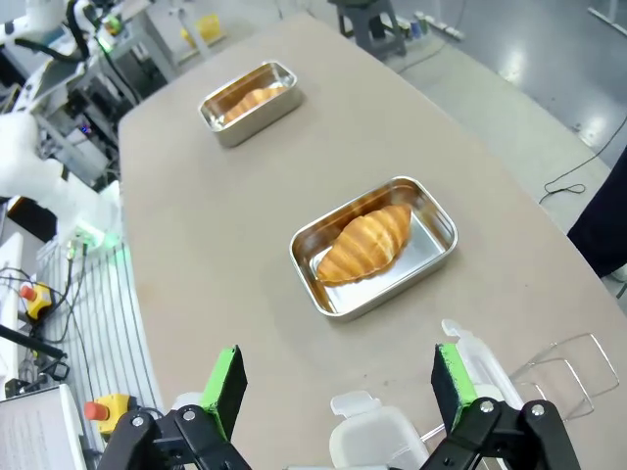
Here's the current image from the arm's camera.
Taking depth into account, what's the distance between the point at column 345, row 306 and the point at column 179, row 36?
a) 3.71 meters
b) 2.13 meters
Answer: a) 3.71 meters
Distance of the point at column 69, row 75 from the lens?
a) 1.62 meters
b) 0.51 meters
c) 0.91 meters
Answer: a) 1.62 meters
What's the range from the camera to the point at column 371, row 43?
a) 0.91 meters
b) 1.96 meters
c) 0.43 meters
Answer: b) 1.96 meters
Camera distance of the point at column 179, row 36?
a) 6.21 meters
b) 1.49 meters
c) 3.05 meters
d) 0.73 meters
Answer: c) 3.05 meters
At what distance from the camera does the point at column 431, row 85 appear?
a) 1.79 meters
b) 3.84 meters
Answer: a) 1.79 meters
